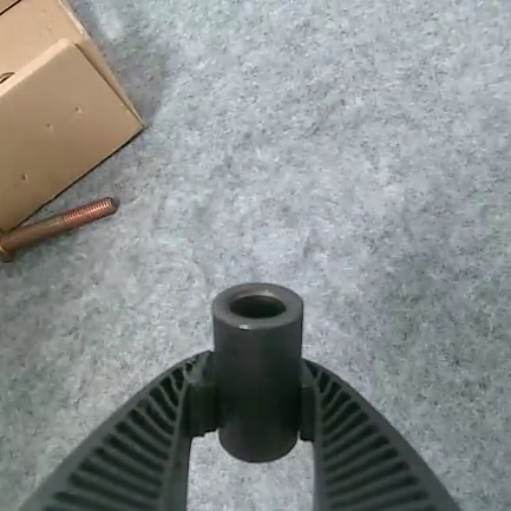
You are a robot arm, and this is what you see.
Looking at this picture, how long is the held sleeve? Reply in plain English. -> Measured end to end, the held sleeve is approximately 41 mm.
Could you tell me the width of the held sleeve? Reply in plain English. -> The held sleeve is roughly 19 mm across.
